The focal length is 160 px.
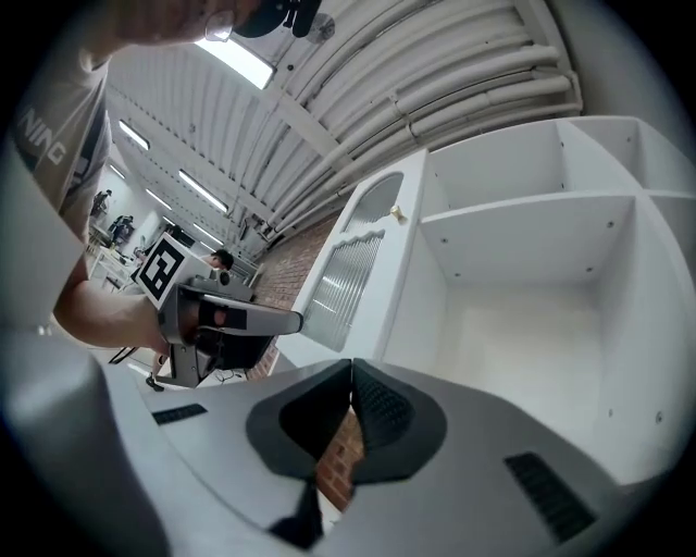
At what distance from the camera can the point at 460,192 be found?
445 millimetres

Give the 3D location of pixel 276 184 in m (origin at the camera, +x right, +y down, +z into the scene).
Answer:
(-1.086, -1.388, 2.102)

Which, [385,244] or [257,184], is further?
[257,184]

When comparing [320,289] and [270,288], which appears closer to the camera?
[320,289]

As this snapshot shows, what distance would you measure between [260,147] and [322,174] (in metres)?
1.08

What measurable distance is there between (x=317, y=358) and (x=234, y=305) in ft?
0.56

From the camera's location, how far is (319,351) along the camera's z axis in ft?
0.86

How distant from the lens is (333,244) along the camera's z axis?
1.475ft

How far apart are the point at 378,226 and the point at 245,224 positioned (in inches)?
144.36

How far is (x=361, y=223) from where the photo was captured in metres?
0.42

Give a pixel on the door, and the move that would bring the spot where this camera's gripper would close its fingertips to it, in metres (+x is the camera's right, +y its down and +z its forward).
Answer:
(353, 268), offset (0.014, -0.075, 0.235)

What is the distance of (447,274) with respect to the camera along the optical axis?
14.87 inches

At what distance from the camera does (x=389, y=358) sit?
208mm

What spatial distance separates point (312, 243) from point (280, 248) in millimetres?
1343

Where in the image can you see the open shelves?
(544, 272)

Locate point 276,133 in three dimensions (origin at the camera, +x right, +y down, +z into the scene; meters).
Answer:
(-0.808, -1.591, 1.355)

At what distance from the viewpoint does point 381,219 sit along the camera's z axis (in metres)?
0.34

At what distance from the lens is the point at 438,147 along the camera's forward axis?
0.79 m
